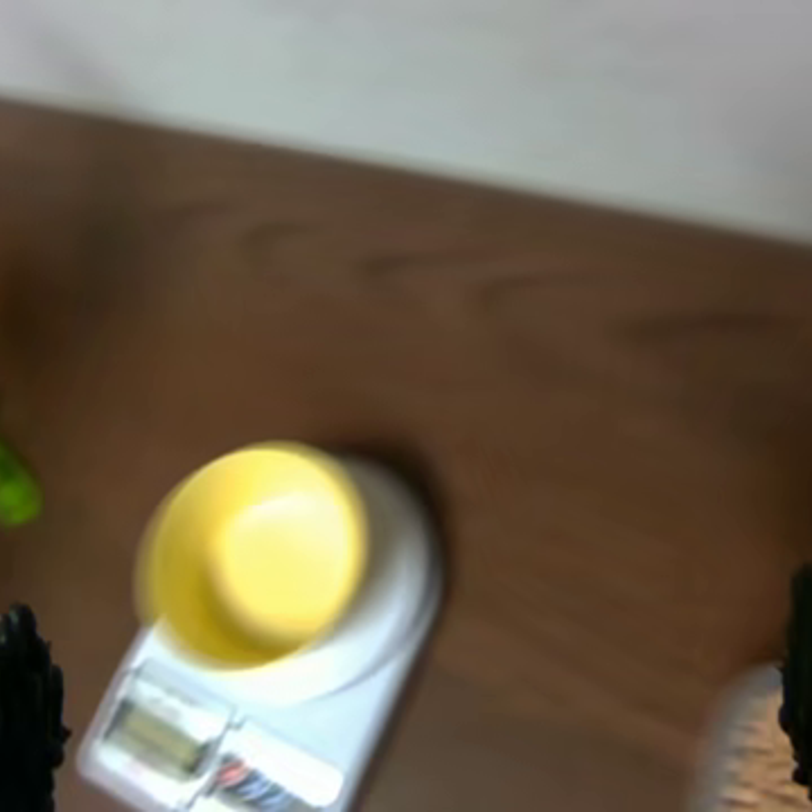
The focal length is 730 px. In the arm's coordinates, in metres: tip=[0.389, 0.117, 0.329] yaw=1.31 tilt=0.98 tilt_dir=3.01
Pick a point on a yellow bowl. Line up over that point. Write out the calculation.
Yellow bowl: pixel (253, 549)
Going straight down, the gripper lands at: (527, 800)
Error right in the image ≈ -0.146 m
Error up in the image ≈ 0.130 m
Image right, in the arm's axes = (cos(yaw), sin(yaw)) = (cos(1.31), sin(1.31)) = (0.258, 0.966)
Image up, in the arm's axes = (-sin(yaw), cos(yaw)) = (-0.966, 0.258)
Move = error right × image right + error up × image up = -0.146 × (0.258, 0.966) + 0.130 × (-0.966, 0.258) = (-0.163, -0.107) m
Target = tip + move = (0.389, 0.117) + (-0.163, -0.107) = (0.226, 0.010) m
Distance to move = √((-0.163)² + (-0.107)²) = 0.195 m
Lined up to begin with (within 0.02 m)? 0.195 ≥ 0.02, so no
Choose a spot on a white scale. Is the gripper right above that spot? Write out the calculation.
White scale: pixel (253, 740)
Going straight down, the gripper lands at: (527, 800)
Error right in the image ≈ -0.145 m
Error up in the image ≈ 0.029 m
Image right, in the arm's axes = (cos(yaw), sin(yaw)) = (cos(1.31), sin(1.31)) = (0.258, 0.966)
Image up, in the arm's axes = (-sin(yaw), cos(yaw)) = (-0.966, 0.258)
Move = error right × image right + error up × image up = -0.145 × (0.258, 0.966) + 0.029 × (-0.966, 0.258) = (-0.065, -0.133) m
Target = tip + move = (0.389, 0.117) + (-0.065, -0.133) = (0.324, -0.016) m
Distance to move = √((-0.065)² + (-0.133)²) = 0.148 m
Lined up (within 0.02 m)? 0.148 ≥ 0.02, so no
